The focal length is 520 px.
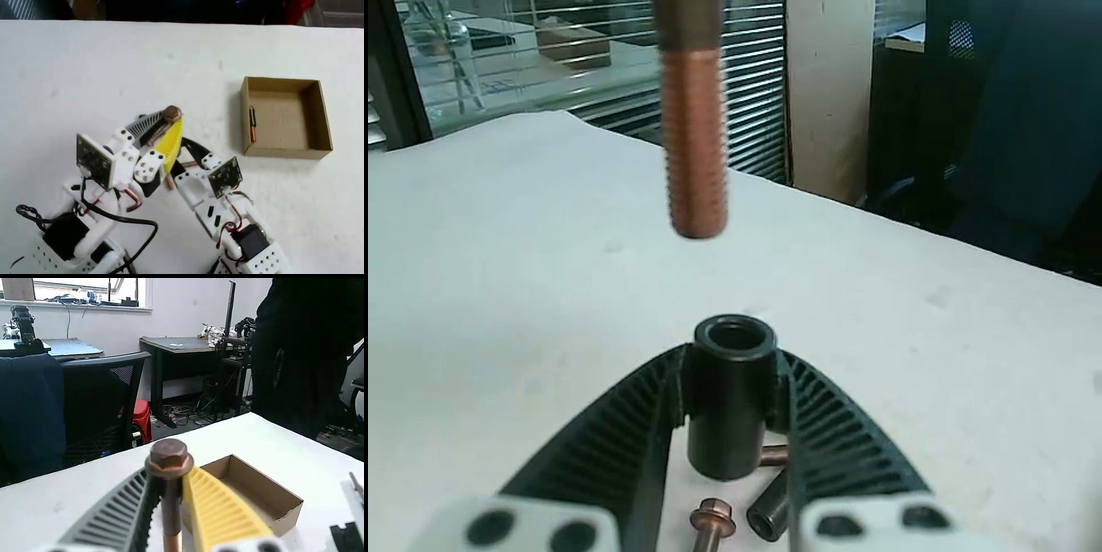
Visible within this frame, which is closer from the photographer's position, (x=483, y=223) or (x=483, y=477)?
(x=483, y=477)

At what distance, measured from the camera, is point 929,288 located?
398 millimetres

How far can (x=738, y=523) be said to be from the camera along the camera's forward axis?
0.240 m

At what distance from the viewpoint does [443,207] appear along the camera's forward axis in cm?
49.5

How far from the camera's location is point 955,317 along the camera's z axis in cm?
36.9

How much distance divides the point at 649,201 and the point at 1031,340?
1.157ft

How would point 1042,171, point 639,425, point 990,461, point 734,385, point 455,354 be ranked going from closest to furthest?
1. point 639,425
2. point 734,385
3. point 990,461
4. point 455,354
5. point 1042,171

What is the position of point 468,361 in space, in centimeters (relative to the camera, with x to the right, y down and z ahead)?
(-17.3, 5.3, 32.5)

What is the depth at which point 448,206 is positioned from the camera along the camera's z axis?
0.497 m

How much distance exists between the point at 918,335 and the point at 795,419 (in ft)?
0.881

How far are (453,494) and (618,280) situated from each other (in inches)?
7.33

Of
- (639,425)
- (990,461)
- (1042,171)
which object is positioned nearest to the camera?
(639,425)

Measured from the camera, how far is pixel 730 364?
122mm

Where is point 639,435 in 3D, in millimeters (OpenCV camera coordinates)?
(-20, 30, 98)

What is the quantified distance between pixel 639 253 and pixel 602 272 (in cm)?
3.7

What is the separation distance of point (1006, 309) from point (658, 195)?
1.090ft

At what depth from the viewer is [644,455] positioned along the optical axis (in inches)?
3.62

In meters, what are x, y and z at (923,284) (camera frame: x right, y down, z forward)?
(0.138, 0.006, 0.400)

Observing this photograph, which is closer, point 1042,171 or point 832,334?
point 832,334

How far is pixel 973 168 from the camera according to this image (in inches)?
25.68

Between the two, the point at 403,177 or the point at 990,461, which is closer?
the point at 990,461

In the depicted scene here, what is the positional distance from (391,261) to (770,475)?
35.1 centimetres

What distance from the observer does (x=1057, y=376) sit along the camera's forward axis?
1.058 ft
